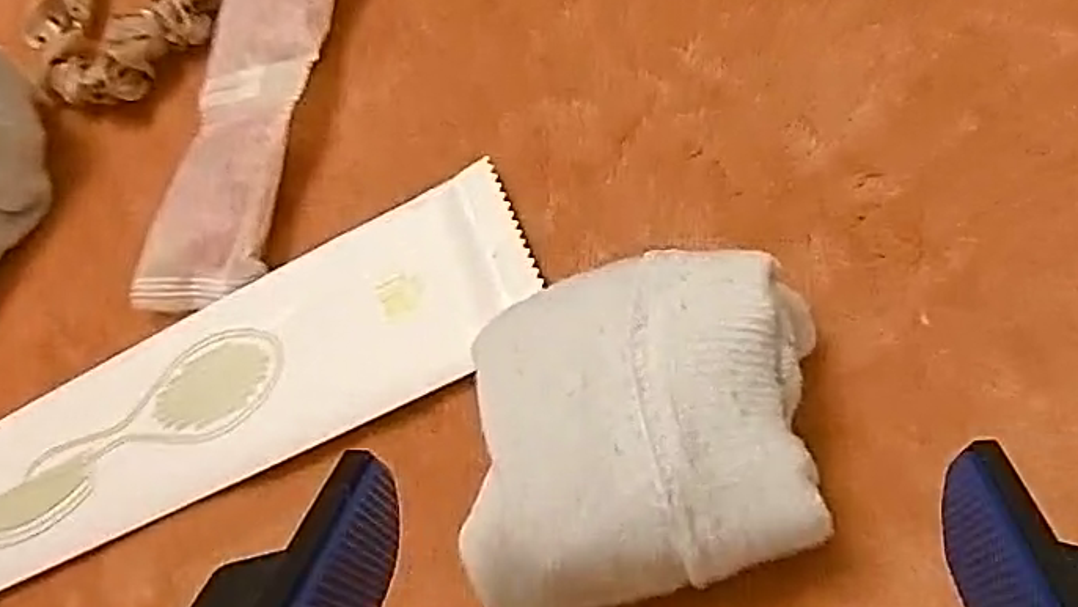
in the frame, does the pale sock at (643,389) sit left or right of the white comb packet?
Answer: right
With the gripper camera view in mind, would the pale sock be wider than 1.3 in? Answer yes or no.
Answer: Yes
